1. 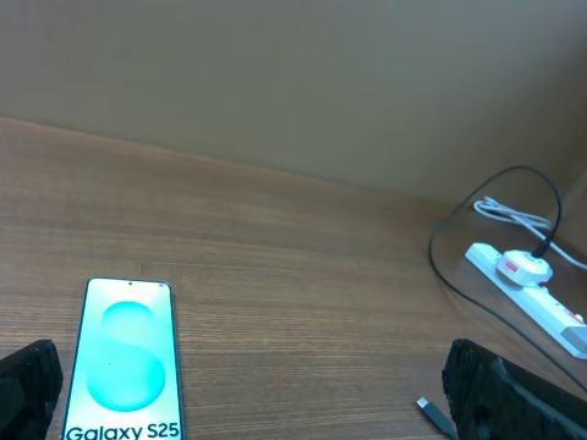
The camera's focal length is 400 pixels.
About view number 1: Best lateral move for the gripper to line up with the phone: left.
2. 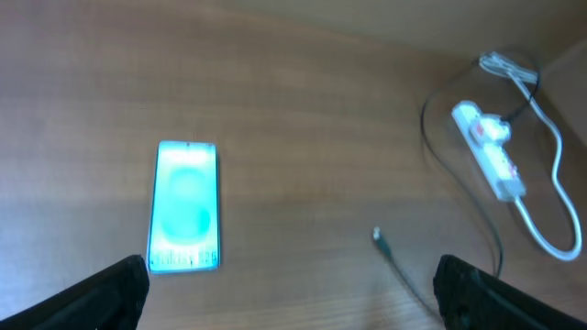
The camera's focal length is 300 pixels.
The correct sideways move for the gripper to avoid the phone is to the right.
